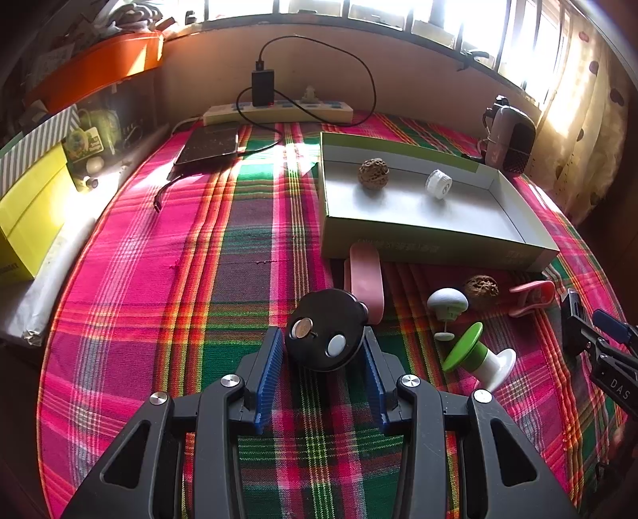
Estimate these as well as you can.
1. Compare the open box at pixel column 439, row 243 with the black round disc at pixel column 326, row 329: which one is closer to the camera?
The black round disc
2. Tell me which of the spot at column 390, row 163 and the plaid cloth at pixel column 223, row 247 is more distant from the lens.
The spot at column 390, row 163
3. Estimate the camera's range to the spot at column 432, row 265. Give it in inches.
6.7 inches
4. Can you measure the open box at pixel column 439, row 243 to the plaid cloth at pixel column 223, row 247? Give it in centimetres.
15.2 centimetres
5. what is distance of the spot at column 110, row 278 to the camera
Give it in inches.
5.4 inches
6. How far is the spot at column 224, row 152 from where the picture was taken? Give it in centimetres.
23.5 centimetres
